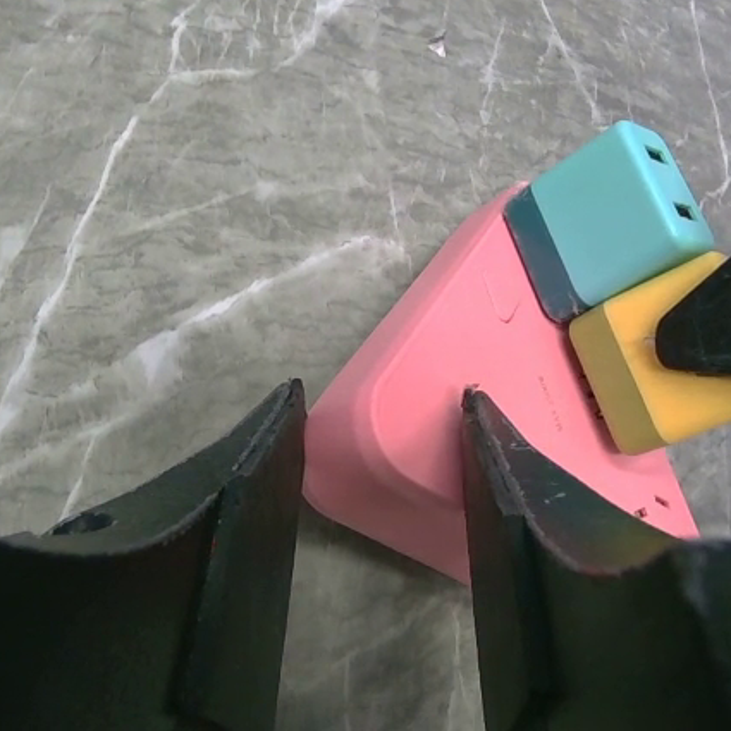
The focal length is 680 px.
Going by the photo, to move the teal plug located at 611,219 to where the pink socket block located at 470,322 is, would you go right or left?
Left
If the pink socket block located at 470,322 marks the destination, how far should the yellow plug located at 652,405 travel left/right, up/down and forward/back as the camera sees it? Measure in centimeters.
4.7 cm left / 2.1 cm up / 0.2 cm back
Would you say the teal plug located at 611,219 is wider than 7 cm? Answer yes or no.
No
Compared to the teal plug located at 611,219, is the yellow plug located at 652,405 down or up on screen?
Down
